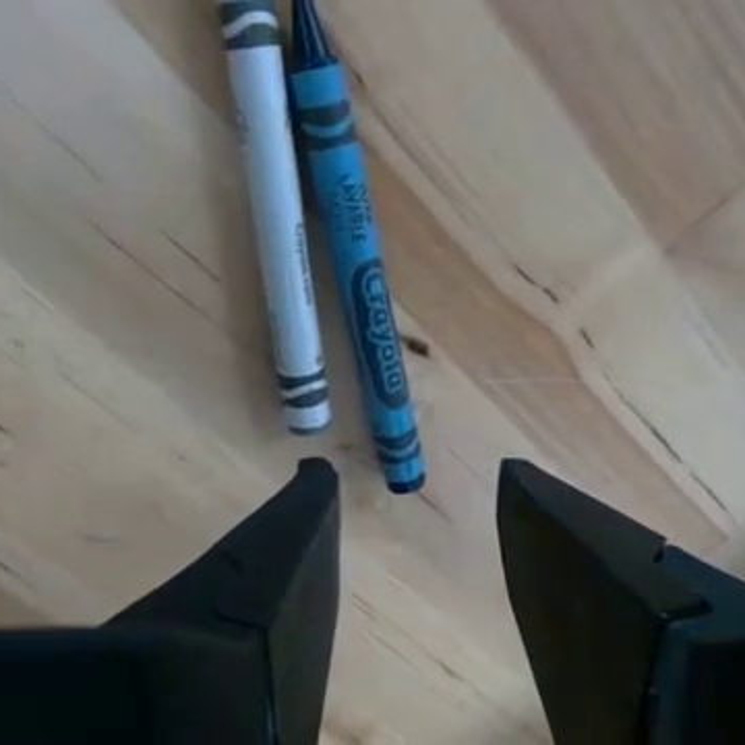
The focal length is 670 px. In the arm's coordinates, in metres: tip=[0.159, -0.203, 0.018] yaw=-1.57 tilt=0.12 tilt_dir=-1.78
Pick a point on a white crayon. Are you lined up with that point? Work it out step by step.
White crayon: at (243, 32)
Going straight down, the gripper lands at: (407, 426)
Gap right in the image: about -0.027 m
Gap up in the image: about 0.068 m
Image right, in the arm's axes = (cos(yaw), sin(yaw)) = (cos(-1.57), sin(-1.57)) = (0.001, -1.000)
Image up, in the arm's axes = (-sin(yaw), cos(yaw)) = (1.000, 0.001)
Move = gap right * image right + gap up * image up = -0.027 * (0.001, -1.000) + 0.068 * (1.000, 0.001) = (0.068, 0.027) m
Target = tip + move = (0.159, -0.203) + (0.068, 0.027) = (0.227, -0.176) m
Length of the move = sqrt(0.068^2 + 0.027^2) = 0.073 m
Lined up (within 0.02 m)? 0.073 >= 0.02, so no
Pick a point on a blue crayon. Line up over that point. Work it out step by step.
Blue crayon: at (321, 102)
Going straight down, the gripper lands at: (407, 426)
Gap right in the image: about -0.015 m
Gap up in the image: about 0.059 m
Image right, in the arm's axes = (cos(yaw), sin(yaw)) = (cos(-1.57), sin(-1.57)) = (0.001, -1.000)
Image up, in the arm's axes = (-sin(yaw), cos(yaw)) = (1.000, 0.001)
Move = gap right * image right + gap up * image up = -0.015 * (0.001, -1.000) + 0.059 * (1.000, 0.001) = (0.059, 0.015) m
Target = tip + move = (0.159, -0.203) + (0.059, 0.015) = (0.218, -0.188) m
Length of the move = sqrt(0.059^2 + 0.015^2) = 0.061 m
Already lined up (within 0.02 m)? 0.061 >= 0.02, so no
